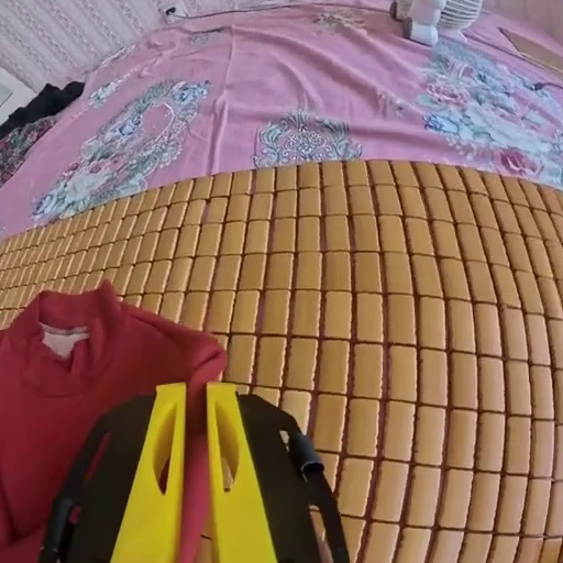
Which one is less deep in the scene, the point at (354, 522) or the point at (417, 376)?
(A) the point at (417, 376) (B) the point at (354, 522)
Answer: B
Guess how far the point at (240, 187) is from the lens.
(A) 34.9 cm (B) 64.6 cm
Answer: A
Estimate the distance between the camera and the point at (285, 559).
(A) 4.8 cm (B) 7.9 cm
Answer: A
